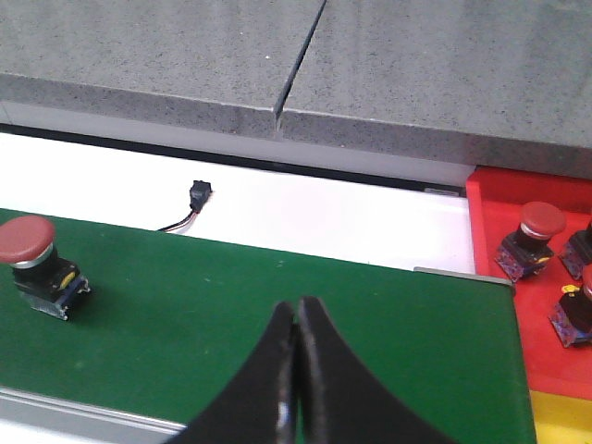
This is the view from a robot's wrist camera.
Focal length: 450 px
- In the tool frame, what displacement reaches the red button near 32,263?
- 17.2 cm left; 6.4 cm down; 16.6 cm forward
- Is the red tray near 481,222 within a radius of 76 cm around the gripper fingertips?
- yes
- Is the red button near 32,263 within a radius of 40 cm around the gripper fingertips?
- yes
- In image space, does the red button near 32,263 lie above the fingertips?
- yes
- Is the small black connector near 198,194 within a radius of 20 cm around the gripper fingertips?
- no
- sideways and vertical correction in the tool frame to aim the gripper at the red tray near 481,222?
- 18.3 cm right; 10.0 cm down
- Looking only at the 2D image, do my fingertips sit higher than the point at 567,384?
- yes
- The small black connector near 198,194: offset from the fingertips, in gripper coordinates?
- 11.2 cm left; 9.0 cm down; 38.4 cm forward
